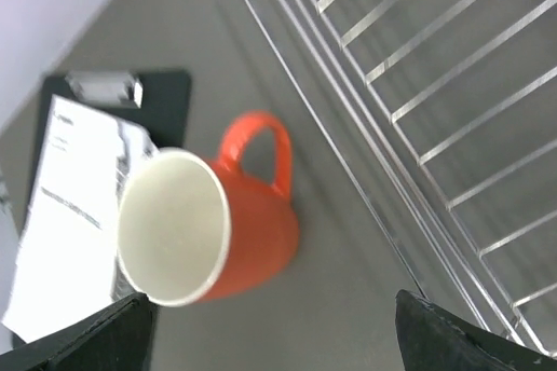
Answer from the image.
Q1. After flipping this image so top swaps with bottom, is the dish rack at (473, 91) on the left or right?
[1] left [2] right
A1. [2] right

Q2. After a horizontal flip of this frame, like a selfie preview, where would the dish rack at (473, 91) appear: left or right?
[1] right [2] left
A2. [2] left

